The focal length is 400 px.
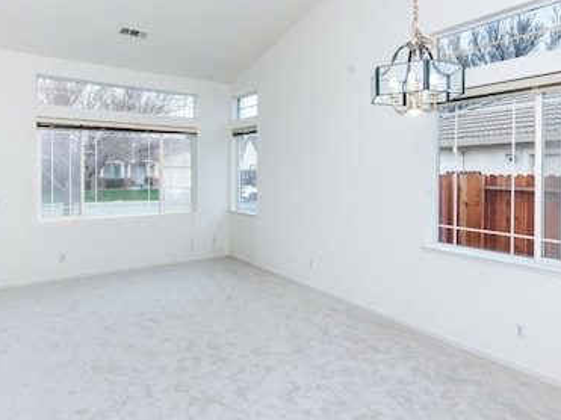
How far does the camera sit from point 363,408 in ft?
8.57

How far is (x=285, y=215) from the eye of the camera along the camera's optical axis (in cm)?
550

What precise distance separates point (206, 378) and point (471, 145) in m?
2.80

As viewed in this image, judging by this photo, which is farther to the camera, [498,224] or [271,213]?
[271,213]

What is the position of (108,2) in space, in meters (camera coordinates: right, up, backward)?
(-1.84, 2.22, -4.02)

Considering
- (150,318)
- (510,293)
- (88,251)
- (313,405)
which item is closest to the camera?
(313,405)

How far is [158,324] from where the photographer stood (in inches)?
154

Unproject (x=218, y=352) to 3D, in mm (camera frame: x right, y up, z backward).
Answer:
(-508, -1142, -3350)

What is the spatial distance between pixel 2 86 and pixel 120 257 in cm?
267

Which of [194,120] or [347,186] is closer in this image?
[347,186]

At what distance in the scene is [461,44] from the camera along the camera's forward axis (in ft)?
11.0

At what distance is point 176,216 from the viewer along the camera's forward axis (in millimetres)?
6244

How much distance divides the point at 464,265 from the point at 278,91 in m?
3.30

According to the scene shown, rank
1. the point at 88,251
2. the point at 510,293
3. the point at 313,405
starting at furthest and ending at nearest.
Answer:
1. the point at 88,251
2. the point at 510,293
3. the point at 313,405

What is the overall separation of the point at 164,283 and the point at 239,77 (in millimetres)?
3320

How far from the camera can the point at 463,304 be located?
11.3ft

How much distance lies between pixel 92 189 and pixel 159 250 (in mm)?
1326

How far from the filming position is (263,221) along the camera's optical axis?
5957 mm

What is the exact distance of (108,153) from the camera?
18.5 feet

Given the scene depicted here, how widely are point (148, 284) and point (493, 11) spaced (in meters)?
4.67

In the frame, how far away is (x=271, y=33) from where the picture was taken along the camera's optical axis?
5.16 metres

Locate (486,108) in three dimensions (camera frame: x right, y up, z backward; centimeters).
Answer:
(169, 85, -325)

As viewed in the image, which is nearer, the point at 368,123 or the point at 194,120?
the point at 368,123
